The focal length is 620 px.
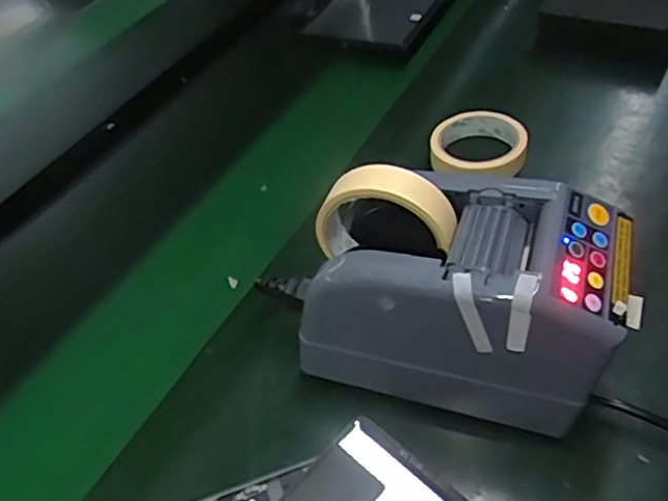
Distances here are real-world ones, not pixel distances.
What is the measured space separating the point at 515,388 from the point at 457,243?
0.326 feet

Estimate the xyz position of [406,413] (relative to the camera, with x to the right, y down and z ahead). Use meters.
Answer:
(0.051, 0.115, 0.435)

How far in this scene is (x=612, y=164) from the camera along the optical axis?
1.970 feet

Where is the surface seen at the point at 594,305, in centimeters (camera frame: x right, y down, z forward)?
(14.5, 3.0, 33.6)

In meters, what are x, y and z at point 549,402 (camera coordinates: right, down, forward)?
(0.136, 0.096, 0.383)

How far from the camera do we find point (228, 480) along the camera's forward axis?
1.444 ft

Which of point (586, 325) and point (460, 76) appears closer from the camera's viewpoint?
point (586, 325)

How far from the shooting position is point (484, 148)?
662 mm

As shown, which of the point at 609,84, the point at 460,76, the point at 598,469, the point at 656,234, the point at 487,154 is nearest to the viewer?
the point at 598,469

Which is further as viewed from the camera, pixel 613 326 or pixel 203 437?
pixel 203 437

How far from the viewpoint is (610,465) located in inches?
15.88

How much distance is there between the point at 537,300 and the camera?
330 mm

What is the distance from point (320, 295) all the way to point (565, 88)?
52.9 cm

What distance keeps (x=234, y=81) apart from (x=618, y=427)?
67.6 centimetres

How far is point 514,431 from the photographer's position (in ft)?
1.375

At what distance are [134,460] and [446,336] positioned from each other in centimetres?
25.2

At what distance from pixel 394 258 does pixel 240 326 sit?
191 mm

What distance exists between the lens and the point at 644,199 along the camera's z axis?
22.06 inches

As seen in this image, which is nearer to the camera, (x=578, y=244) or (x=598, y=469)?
(x=578, y=244)

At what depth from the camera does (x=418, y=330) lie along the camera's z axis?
0.387 metres

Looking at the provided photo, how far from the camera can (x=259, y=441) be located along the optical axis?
454mm

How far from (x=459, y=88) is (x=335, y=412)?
592mm

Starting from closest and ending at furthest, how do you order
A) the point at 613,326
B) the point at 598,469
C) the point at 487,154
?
the point at 613,326, the point at 598,469, the point at 487,154
